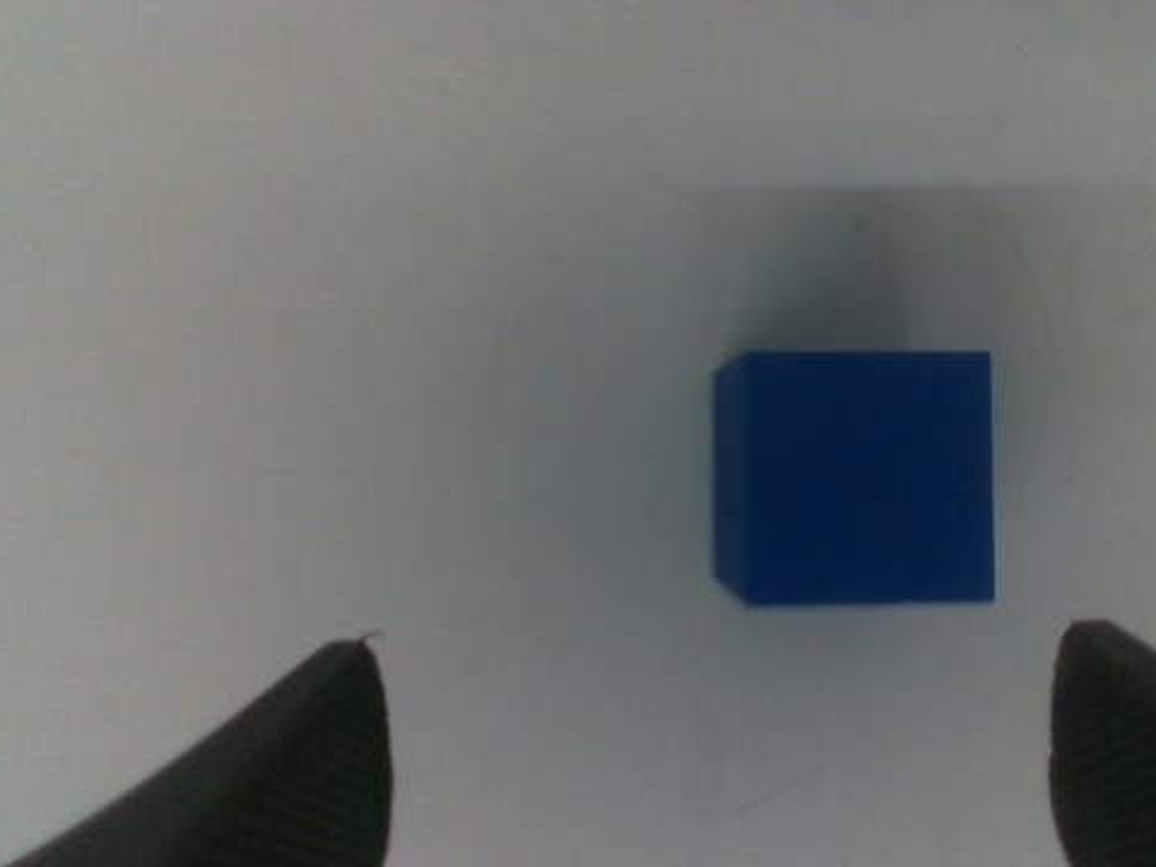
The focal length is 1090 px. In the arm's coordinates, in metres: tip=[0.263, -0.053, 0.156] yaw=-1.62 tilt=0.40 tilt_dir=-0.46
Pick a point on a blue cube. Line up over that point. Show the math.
Blue cube: pixel (851, 429)
Spot straight below the gripper: (605, 571)
Offset right in the image: about 0.046 m
Offset up in the image: about 0.031 m
Image right, in the arm's axes = (cos(yaw), sin(yaw)) = (cos(-1.62), sin(-1.62)) = (-0.049, -0.999)
Image up, in the arm's axes = (-sin(yaw), cos(yaw)) = (0.999, -0.049)
Move = offset right * image right + offset up * image up = 0.046 * (-0.049, -0.999) + 0.031 * (0.999, -0.049) = (0.029, -0.047) m
New position = tip + move = (0.263, -0.053) + (0.029, -0.047) = (0.292, -0.100) m
Length of the move = sqrt(0.029^2 + (-0.047)^2) = 0.055 m
Lined up to begin with (within 0.02 m)? 0.055 >= 0.02, so no
